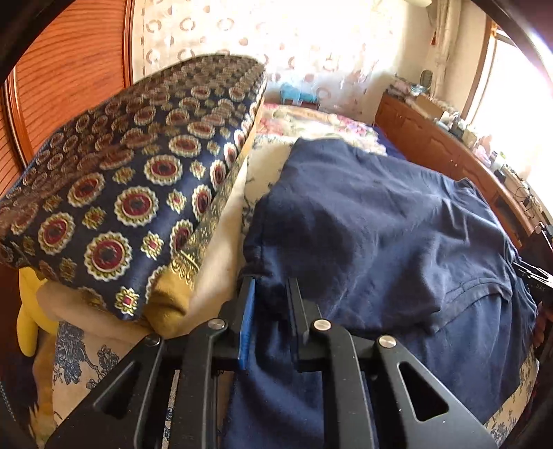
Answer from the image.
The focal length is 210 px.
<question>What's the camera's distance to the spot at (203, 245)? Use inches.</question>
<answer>Approx. 4.1 inches</answer>
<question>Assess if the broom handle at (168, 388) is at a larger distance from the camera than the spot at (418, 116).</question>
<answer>There isn't a broom handle in this view.</answer>
